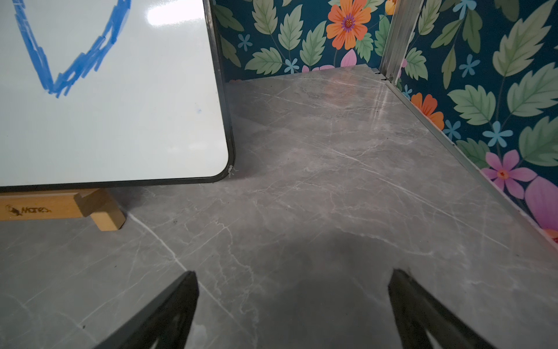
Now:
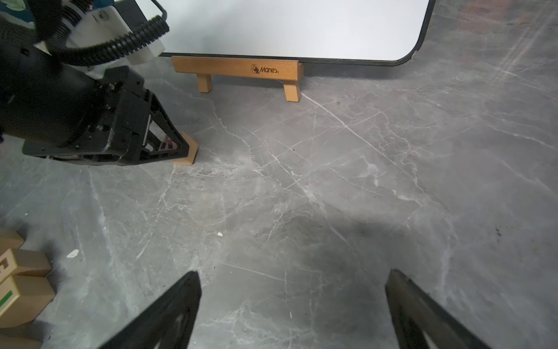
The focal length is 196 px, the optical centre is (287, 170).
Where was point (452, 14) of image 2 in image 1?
[304, 100]
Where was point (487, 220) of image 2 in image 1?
out of view
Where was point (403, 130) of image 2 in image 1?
[247, 252]
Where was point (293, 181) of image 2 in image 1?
out of view
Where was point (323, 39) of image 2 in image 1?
[117, 159]
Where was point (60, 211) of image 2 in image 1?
out of view
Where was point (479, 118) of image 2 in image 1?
[327, 218]
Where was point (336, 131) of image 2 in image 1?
[161, 271]
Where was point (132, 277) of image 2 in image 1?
out of view
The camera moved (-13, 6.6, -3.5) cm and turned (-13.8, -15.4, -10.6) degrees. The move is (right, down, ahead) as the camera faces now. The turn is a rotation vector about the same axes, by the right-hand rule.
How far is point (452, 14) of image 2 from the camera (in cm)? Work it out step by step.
Match in image 1: (304, 100)
Lens distortion: small, but non-square pixels can throw off triangulation
Depth ≈ 32.3 cm
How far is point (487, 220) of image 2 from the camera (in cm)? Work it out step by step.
Match in image 1: out of view, so can't triangulate
Depth ≈ 17.4 cm
